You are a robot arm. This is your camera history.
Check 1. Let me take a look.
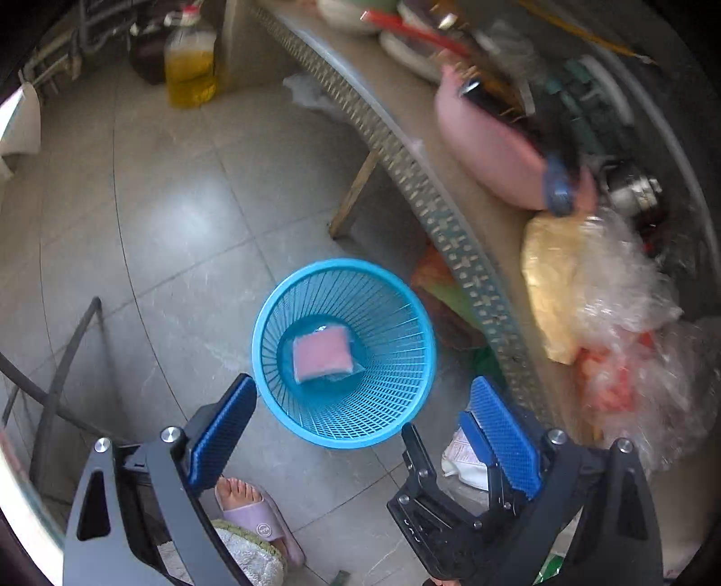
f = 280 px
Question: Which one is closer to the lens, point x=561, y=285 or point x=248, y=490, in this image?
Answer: Point x=561, y=285, it seems.

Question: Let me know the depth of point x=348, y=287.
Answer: Its depth is about 17 inches.

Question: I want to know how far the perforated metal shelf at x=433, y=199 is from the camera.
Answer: Looks like 11 inches.

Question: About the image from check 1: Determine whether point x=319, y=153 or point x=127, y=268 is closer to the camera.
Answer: Should be point x=127, y=268.

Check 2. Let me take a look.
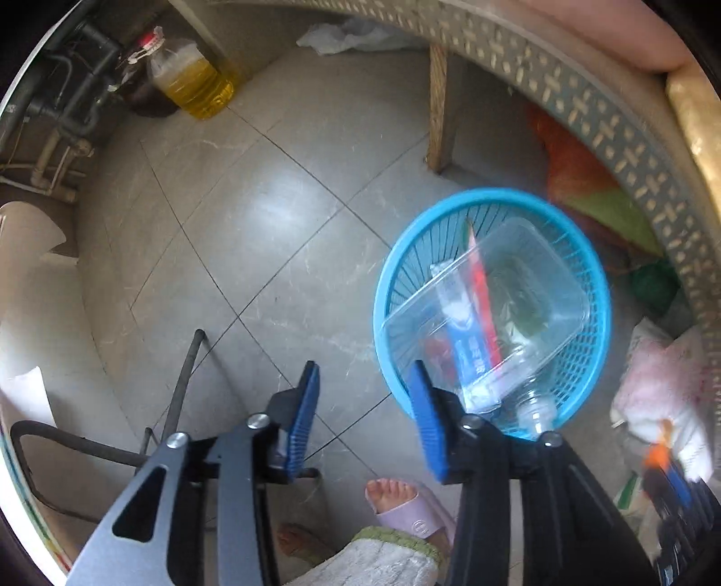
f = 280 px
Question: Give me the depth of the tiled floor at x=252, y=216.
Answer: Close to 20 inches.

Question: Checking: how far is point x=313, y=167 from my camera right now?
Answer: Somewhere near 19 inches.

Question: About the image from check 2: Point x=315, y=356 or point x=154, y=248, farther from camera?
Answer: point x=154, y=248

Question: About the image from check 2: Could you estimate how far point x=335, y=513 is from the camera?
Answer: Somewhere near 17 inches.

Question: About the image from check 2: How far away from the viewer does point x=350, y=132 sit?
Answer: I'd estimate 19 inches.

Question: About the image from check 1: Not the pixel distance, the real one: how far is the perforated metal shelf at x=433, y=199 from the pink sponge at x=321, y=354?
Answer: Somewhere around 13 inches.

